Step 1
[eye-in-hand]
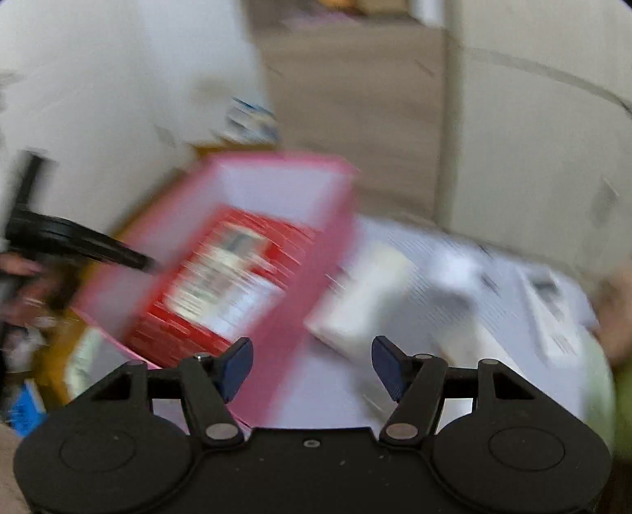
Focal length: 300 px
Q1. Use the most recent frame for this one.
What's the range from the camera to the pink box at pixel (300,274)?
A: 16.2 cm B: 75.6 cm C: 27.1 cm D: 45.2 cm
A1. C

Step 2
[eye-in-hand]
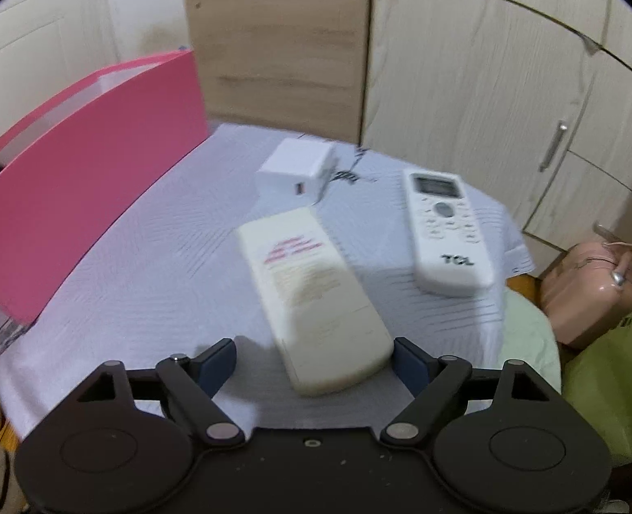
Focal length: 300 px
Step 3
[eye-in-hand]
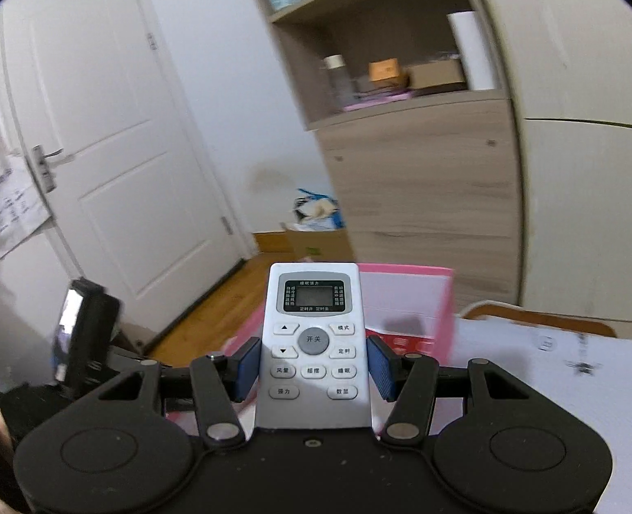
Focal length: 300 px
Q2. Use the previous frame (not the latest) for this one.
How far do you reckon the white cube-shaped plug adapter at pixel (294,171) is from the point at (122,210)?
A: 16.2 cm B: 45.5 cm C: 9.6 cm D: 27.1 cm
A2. A

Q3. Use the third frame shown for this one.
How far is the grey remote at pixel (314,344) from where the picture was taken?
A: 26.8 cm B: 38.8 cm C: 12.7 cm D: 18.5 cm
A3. C

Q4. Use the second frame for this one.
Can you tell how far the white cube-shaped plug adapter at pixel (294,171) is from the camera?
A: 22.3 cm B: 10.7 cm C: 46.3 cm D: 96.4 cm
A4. A

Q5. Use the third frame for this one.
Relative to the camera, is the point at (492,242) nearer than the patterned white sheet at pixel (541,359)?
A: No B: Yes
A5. A

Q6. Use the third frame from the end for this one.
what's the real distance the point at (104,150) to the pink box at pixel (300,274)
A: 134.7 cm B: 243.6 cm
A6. A

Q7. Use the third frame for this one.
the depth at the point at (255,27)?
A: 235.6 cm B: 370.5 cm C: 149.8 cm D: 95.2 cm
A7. D

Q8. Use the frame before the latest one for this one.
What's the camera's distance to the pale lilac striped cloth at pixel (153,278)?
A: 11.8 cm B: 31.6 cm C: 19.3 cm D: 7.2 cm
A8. C

